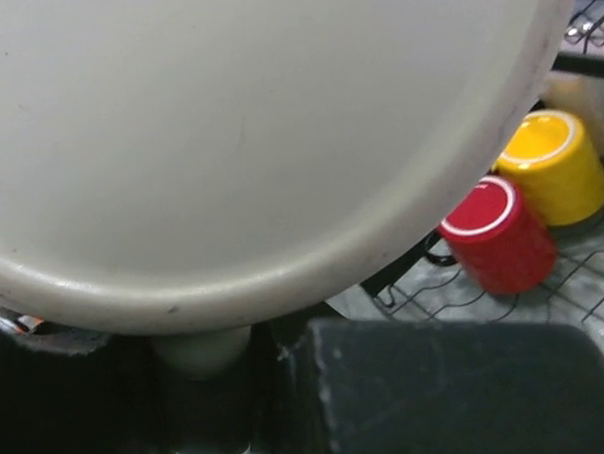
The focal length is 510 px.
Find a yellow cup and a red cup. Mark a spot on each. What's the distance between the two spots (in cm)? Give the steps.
Yellow cup: at (552, 164), depth ≈ 46.7 cm
Red cup: at (498, 232), depth ≈ 45.2 cm
Difference in the image plane ≈ 8.5 cm
Depth difference = 46.7 − 45.2 = 1.5 cm
Straight-line distance = √(difference in the image plane² + depth difference²) = √(8.5² + 1.5²) = 8.6 cm
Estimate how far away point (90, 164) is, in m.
0.061
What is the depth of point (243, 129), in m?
0.060
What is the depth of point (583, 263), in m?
0.487
